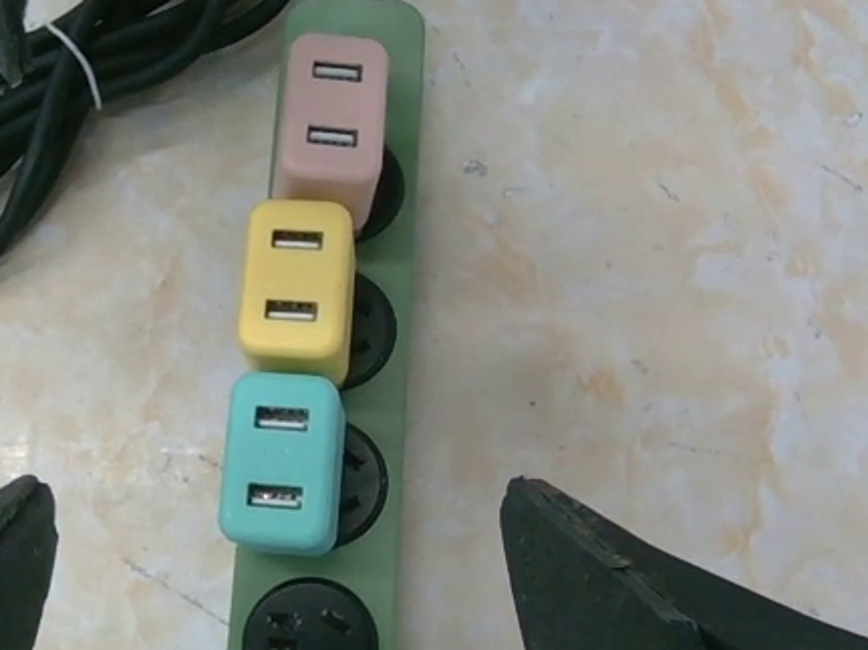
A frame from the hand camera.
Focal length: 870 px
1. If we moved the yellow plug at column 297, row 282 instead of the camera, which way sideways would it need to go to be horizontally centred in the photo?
Right.
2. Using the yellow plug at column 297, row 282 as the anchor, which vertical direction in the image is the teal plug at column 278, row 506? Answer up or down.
Down.
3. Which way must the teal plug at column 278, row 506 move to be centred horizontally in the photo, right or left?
Right.
